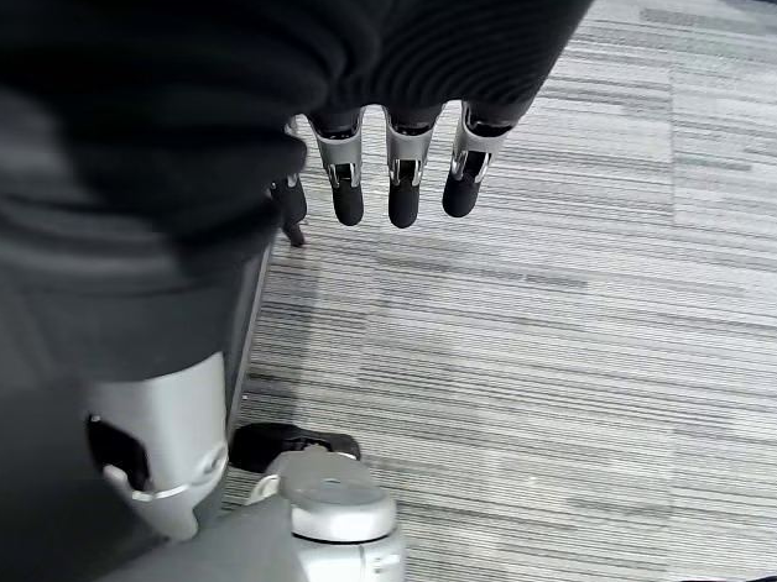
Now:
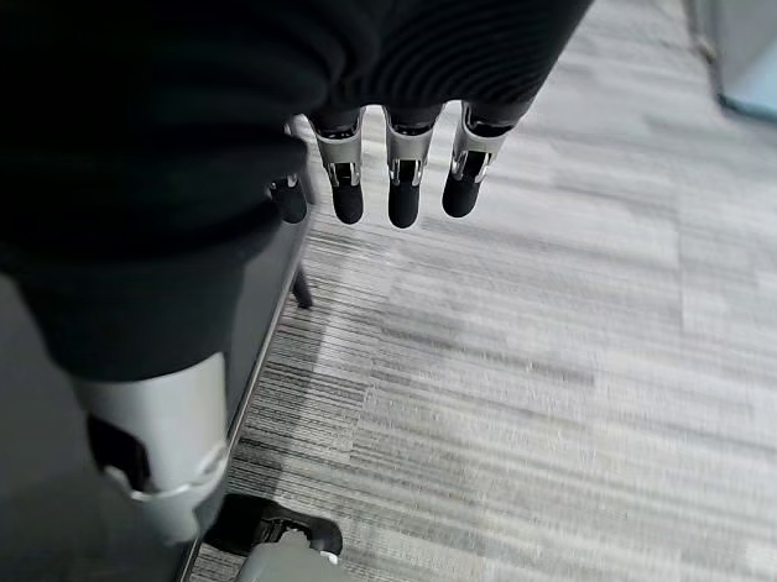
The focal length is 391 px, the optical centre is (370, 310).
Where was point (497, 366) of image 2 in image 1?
[492, 280]
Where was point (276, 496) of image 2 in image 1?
[294, 420]
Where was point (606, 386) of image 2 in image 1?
[599, 285]
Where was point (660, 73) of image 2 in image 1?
out of view
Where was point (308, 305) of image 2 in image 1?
[301, 243]
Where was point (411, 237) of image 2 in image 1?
hidden
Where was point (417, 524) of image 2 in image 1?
[426, 429]
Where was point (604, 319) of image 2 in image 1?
[595, 221]
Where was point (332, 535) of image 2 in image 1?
[350, 446]
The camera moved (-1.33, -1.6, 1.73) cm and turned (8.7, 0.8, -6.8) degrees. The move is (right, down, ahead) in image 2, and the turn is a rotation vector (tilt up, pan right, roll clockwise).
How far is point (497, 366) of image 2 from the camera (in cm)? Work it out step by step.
Same point in image 1: (492, 280)
Lens distortion: small
Corrected for the turn = (492, 280) rotated by (-8.7, -0.8, 6.8) degrees = (486, 354)
Shift in y = 354 - 366 = -12 px
Pixels from centre = 354 - 310 = 44 px
Depth = (focal length · move down - pixels from centre · move ahead) / shift = (391 · (-1.6) - 44 · 1.73) / (-12) = (-625.6 - 76.12) / (-12) = -701.72 / (-12) = 58.5 cm
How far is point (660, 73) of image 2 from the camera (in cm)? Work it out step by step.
Same point in image 1: out of view, so can't triangulate
Depth ≈ 79.1 cm
